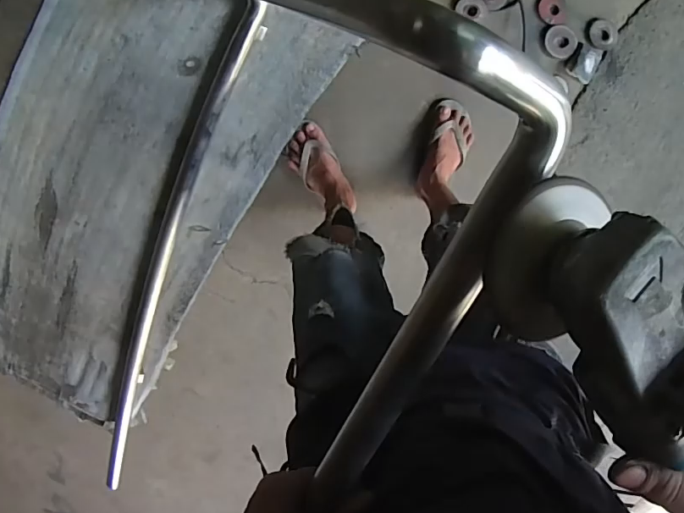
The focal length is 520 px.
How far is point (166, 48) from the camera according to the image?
56.0cm

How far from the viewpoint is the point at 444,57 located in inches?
7.36

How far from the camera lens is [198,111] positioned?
585 mm

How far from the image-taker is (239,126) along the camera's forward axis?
60.1 cm

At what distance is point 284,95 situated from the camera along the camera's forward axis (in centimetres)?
58.7

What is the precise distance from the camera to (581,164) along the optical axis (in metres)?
1.219

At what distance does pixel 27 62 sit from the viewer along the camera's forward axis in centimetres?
55.6

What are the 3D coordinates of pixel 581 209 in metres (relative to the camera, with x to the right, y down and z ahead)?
(0.103, -0.023, 0.209)

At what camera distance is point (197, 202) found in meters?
0.641

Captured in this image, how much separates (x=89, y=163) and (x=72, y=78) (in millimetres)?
116

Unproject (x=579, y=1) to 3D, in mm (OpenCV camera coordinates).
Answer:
(553, -649, 1068)

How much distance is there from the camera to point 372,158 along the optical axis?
49.99 inches

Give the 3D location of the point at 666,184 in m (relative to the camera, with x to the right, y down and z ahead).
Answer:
(0.853, -0.223, 1.188)
